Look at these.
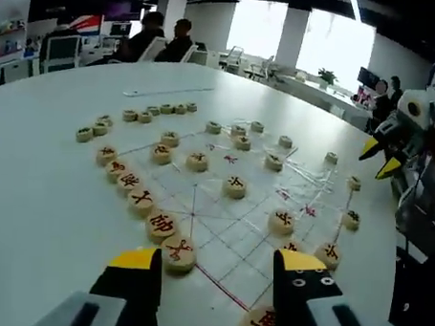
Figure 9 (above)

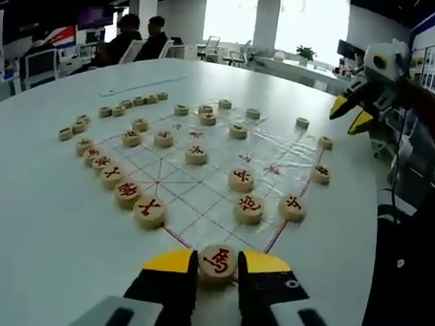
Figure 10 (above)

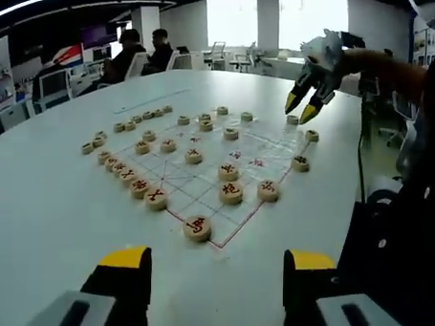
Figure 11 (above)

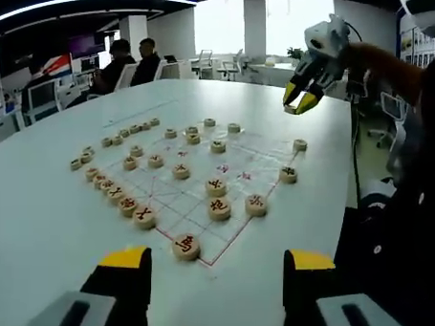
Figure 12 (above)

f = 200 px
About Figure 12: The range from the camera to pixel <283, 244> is 7.1 inches.
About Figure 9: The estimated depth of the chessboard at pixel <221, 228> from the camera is 6.8 inches.
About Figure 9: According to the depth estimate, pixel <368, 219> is 8.4 inches from the camera.
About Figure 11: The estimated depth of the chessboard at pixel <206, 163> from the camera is 11.3 inches.
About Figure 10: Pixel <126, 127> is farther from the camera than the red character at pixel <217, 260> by 7.0 inches.
